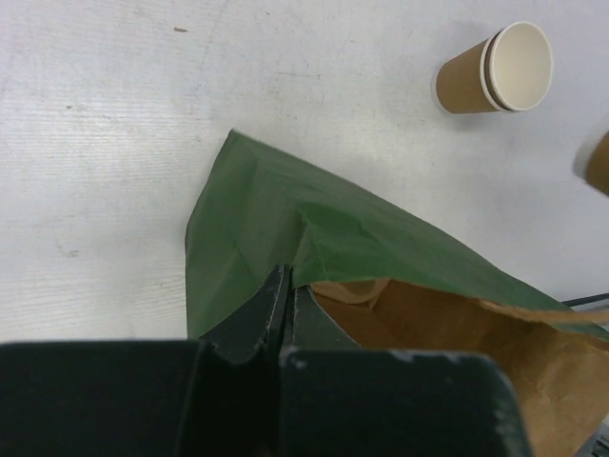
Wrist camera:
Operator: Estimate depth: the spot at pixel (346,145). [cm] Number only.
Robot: 43.0
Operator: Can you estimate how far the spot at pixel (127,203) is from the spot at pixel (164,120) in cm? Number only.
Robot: 8.6
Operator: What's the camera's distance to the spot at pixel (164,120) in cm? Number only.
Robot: 35.5
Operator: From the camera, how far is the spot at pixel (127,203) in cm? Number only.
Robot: 35.3
